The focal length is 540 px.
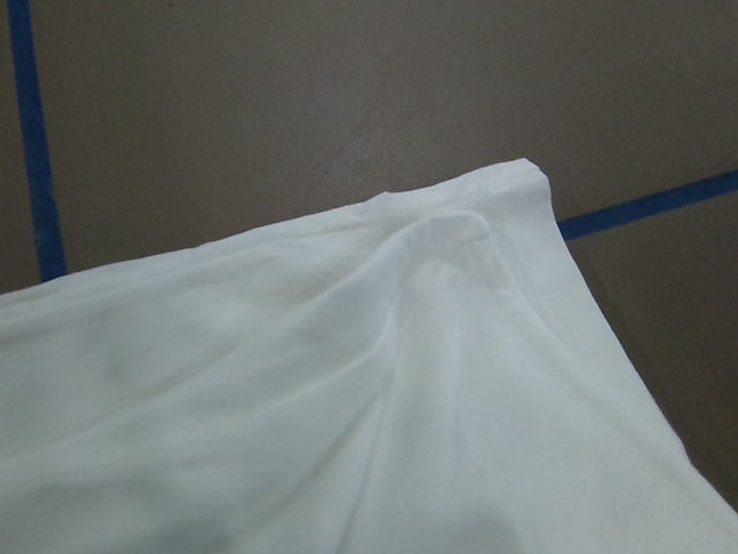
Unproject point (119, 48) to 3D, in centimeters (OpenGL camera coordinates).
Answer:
(-12.4, 11.4, -26.6)

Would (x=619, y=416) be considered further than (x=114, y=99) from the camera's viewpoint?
No

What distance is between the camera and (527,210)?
23.3 centimetres

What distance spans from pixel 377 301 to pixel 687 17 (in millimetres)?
259

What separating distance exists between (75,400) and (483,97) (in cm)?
22.3

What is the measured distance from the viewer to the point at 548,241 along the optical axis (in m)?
0.230

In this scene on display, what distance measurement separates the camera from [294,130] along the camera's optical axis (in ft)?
0.824

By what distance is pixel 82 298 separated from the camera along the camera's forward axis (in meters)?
0.200

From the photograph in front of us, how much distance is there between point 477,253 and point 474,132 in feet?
0.236

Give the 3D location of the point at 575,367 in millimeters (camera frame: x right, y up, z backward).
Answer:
(78, -34, -202)

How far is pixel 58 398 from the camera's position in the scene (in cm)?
18.6

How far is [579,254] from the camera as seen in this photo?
232 mm

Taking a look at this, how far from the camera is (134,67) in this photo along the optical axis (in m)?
0.261

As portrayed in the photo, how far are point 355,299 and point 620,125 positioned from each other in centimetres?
16.8

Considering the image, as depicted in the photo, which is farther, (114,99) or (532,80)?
(532,80)

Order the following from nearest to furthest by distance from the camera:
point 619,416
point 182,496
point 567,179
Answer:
point 182,496 < point 619,416 < point 567,179

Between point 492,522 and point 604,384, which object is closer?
point 492,522

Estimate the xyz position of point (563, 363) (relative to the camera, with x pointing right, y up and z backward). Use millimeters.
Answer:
(74, -33, -203)

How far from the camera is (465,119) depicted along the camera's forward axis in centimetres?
26.1

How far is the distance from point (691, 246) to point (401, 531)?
17.6 cm

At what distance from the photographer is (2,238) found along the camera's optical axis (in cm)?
21.7

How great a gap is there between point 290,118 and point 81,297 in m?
0.121

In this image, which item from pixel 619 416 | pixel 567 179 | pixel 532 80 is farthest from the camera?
pixel 532 80
